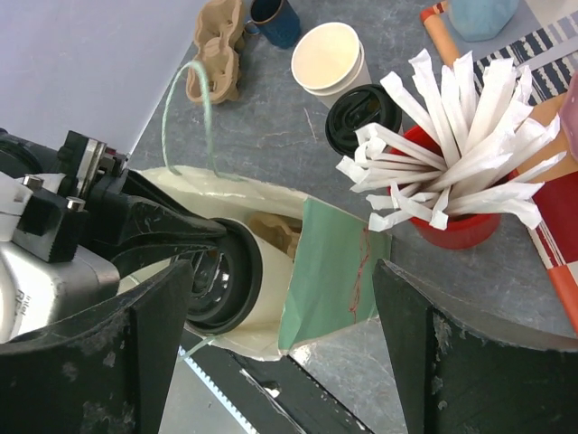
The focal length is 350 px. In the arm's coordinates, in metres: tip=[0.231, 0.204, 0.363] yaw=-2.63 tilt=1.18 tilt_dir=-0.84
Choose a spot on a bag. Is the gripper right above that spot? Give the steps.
Bag: at (313, 296)
Going straight down, the gripper lands at: (414, 296)
Offset right in the picture ≈ -0.038 m
Offset up in the picture ≈ -0.006 m
Picture right, in the arm's axes = (cos(yaw), sin(yaw)) = (cos(-2.63), sin(-2.63)) = (-0.872, -0.490)
Picture up, in the arm's axes = (-sin(yaw), cos(yaw)) = (0.490, -0.872)
Move = offset right × picture right + offset up × picture up = -0.038 × (-0.872, -0.490) + (-0.006) × (0.490, -0.872) = (0.030, 0.024) m
New position = tip + move = (0.231, 0.204) + (0.030, 0.024) = (0.261, 0.228) m
Length of the move = √(0.030² + 0.024²) = 0.038 m
Lined up (within 0.02 m)? 0.038 ≥ 0.02, so no
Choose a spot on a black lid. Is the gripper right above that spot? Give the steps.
Black lid: at (366, 104)
Going straight down, the gripper lands at: (414, 296)
Offset right in the picture ≈ -0.012 m
Offset up in the picture ≈ 0.206 m
Picture right, in the arm's axes = (cos(yaw), sin(yaw)) = (cos(-2.63), sin(-2.63)) = (-0.872, -0.490)
Picture up, in the arm's axes = (-sin(yaw), cos(yaw)) = (0.490, -0.872)
Move = offset right × picture right + offset up × picture up = -0.012 × (-0.872, -0.490) + 0.206 × (0.490, -0.872) = (0.111, -0.174) m
New position = tip + move = (0.231, 0.204) + (0.111, -0.174) = (0.342, 0.030) m
Length of the move = √(0.111² + (-0.174)²) = 0.206 m
Lined up (within 0.02 m)? 0.206 ≥ 0.02, so no
